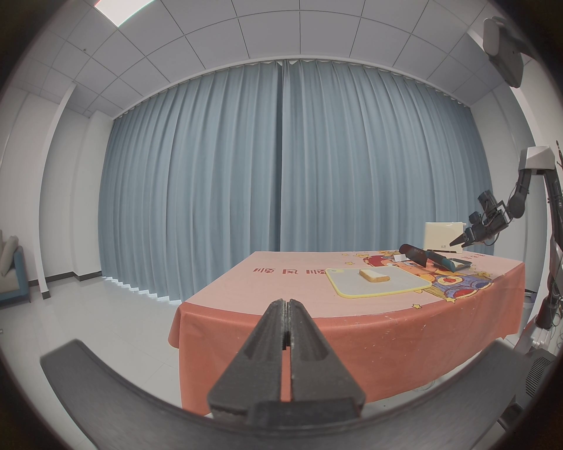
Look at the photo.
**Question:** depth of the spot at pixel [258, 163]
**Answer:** Somewhere near 129.0 cm.

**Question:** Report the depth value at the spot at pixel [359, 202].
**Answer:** Close to 122.2 cm.

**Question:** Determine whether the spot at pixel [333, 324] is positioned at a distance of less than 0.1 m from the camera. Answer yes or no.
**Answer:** no

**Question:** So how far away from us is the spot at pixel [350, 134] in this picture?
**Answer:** I'd say 121.2 cm.

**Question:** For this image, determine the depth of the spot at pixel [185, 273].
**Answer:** That's 140.3 cm.

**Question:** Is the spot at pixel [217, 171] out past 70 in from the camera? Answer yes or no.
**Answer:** no

